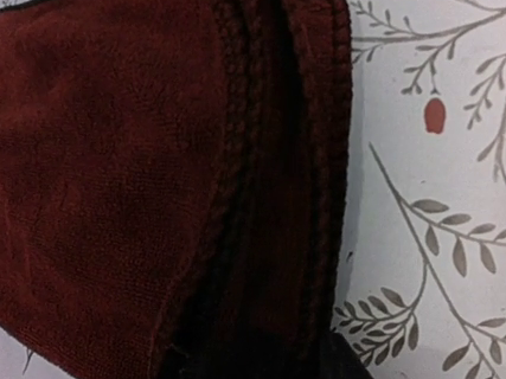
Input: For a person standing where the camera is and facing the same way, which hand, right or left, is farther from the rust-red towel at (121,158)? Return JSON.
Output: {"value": "right"}
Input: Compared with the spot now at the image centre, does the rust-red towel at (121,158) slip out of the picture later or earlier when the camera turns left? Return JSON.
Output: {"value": "later"}
